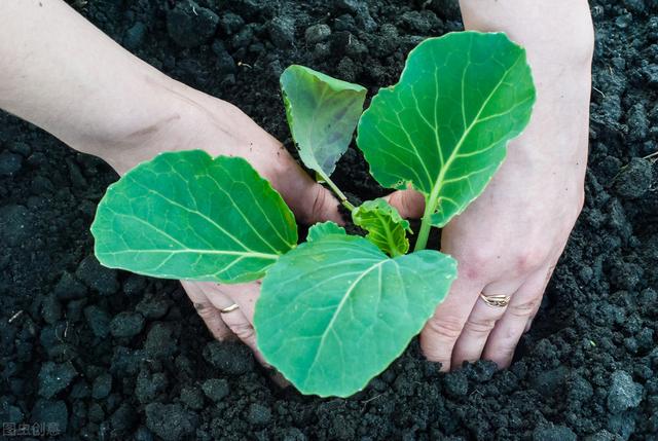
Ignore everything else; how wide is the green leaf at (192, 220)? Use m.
0.07 m.
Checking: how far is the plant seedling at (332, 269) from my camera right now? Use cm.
61 cm.
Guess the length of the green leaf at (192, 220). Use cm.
12 cm.
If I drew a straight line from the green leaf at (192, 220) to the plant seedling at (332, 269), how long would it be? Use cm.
9 cm.
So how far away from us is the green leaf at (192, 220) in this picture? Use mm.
643 mm.
